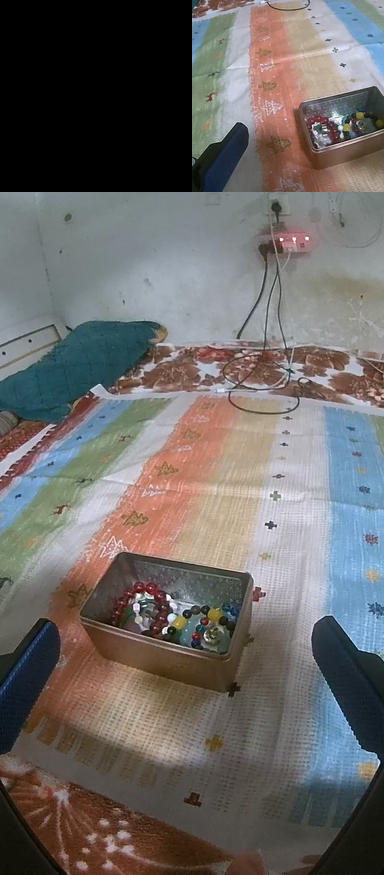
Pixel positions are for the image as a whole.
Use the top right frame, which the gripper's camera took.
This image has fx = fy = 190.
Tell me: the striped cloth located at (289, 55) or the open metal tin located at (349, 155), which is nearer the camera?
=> The closer one is the open metal tin.
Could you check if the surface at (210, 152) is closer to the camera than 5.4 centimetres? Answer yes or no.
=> No.
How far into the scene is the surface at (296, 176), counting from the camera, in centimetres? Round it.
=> Its depth is about 27 centimetres.
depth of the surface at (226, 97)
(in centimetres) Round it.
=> 40 centimetres, roughly.
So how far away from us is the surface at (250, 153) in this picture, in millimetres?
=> 300 millimetres from the camera.
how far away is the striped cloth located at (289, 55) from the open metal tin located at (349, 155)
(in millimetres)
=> Roughly 310 millimetres.
